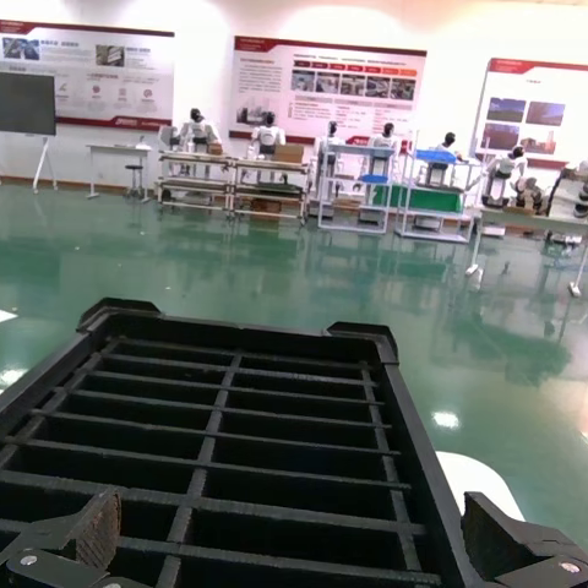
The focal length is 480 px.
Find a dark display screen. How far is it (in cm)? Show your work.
Pixel: (9, 101)
Edges: (5, 131), (10, 74)
Apparent size = sqrt((10 - 5)^2 + (131 - 74)^2) = 57 px
Actual size ≈ 81.3 cm
Distance from the camera = focal length * actual size / apparent size = 480 * 81.3 / 57 = 684.6 cm
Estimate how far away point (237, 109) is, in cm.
713.8
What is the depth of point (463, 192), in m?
6.500
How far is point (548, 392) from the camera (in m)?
2.490
